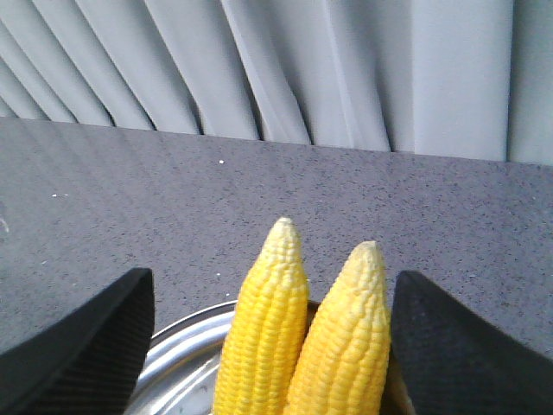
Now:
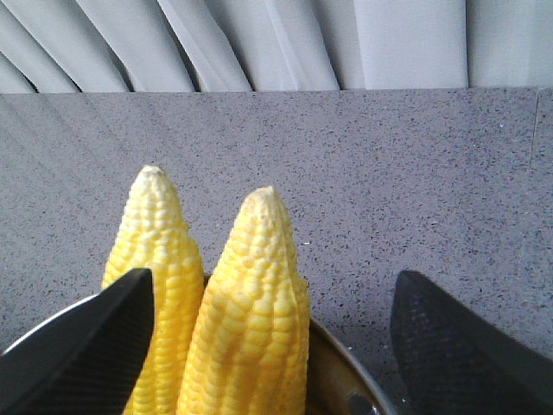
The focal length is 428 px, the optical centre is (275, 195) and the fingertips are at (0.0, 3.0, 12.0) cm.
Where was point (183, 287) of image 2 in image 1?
[299, 305]
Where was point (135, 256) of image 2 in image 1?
[270, 279]
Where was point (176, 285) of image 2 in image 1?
[295, 303]
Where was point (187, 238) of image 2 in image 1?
[302, 270]
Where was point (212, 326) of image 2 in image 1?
[328, 333]
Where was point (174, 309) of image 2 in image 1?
[292, 320]
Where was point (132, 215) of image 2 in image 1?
[271, 251]
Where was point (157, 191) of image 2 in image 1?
[290, 236]
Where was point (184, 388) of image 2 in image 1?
[299, 378]
